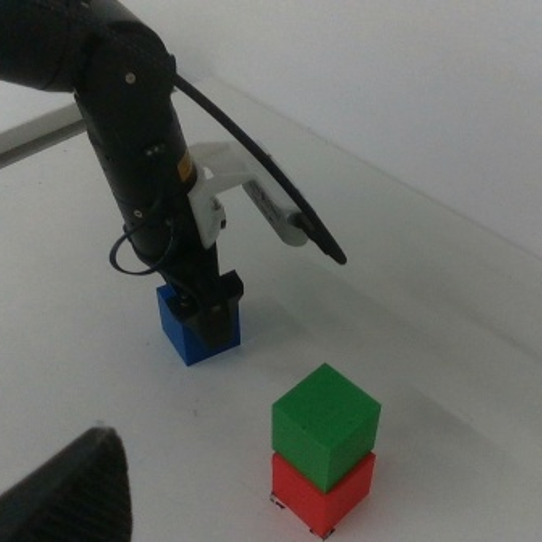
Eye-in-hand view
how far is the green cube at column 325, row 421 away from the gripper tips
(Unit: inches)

The gap is 13.0 inches.

